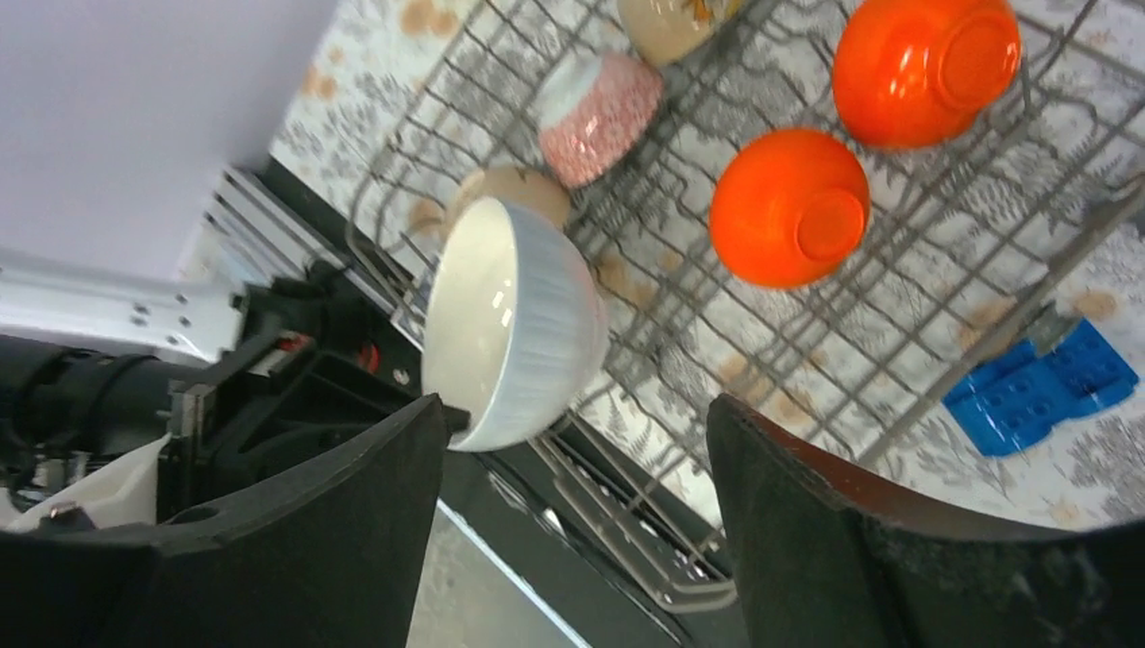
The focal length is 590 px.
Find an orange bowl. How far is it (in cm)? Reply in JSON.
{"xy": [789, 209], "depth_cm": 35.8}
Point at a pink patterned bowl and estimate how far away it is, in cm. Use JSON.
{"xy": [602, 91], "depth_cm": 41.9}
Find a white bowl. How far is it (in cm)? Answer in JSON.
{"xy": [515, 340], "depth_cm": 22.5}
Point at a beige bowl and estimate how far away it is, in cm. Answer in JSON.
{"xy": [519, 185], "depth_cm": 45.2}
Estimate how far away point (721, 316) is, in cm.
46.9
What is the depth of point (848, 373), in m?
0.427
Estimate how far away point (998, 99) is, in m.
0.394
